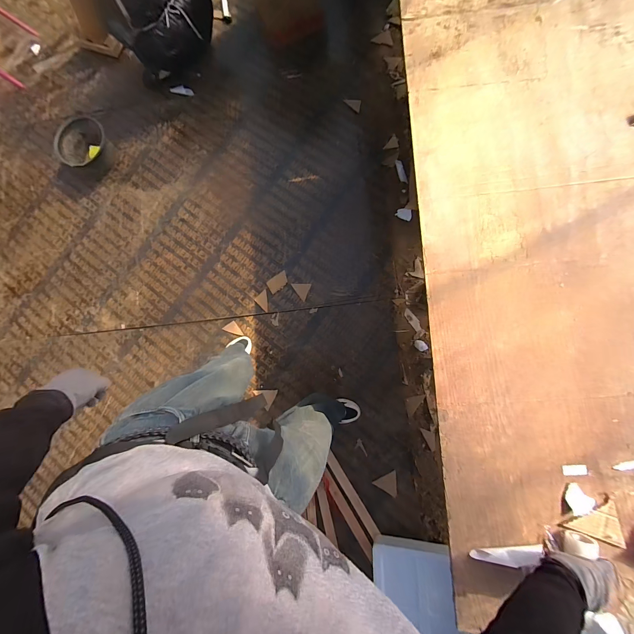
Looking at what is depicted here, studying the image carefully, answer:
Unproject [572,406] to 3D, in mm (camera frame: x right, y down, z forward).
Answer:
(559, 195, 642)

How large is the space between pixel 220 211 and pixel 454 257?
47.70 inches

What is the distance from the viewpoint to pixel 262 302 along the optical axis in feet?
4.540

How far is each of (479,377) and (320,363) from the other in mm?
763

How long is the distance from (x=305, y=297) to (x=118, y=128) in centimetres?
139.9

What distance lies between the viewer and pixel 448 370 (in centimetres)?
66.8

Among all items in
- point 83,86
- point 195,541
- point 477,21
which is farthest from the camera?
point 83,86

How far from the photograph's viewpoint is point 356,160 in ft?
4.803

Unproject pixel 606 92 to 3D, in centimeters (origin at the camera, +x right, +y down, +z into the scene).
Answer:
(69.6, -54.0, 70.6)

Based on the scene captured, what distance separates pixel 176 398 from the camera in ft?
1.798

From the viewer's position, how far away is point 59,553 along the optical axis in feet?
0.509

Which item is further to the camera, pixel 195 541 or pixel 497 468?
pixel 497 468

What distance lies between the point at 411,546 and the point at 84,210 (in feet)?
7.590

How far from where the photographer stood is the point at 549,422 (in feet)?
2.126

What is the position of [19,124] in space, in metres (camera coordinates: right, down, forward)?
(-1.816, -1.176, 1.793)

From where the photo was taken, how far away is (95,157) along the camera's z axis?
61.72 inches

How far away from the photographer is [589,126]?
2.286ft

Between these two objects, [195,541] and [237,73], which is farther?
[237,73]

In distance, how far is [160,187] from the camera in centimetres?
155.1

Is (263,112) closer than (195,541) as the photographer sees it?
No

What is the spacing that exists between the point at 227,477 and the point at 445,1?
1.185 metres

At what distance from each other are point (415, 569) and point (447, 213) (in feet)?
4.654

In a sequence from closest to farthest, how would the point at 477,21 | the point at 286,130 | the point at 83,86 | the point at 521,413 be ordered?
the point at 521,413 < the point at 477,21 < the point at 286,130 < the point at 83,86
